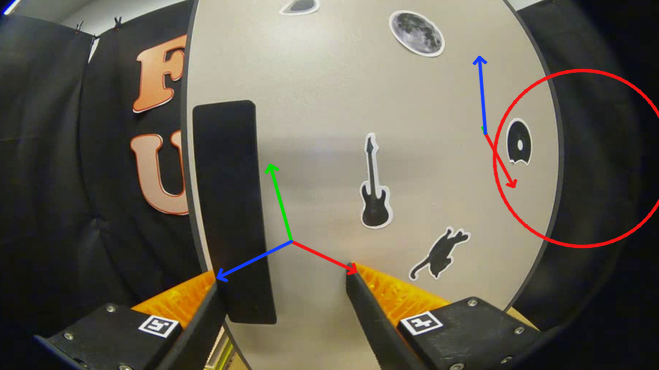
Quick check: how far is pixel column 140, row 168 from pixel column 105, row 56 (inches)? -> 19.1 inches
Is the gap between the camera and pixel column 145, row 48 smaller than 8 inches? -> nope
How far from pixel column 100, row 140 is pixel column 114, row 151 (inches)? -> 3.0 inches
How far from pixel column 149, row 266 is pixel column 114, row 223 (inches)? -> 7.2 inches
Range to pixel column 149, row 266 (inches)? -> 20.5 inches
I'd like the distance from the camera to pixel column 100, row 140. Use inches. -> 17.0 inches
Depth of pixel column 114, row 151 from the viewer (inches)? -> 17.9 inches
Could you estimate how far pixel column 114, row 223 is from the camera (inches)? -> 18.8 inches
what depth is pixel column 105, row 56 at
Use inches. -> 15.0 inches
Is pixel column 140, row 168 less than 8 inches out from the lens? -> nope
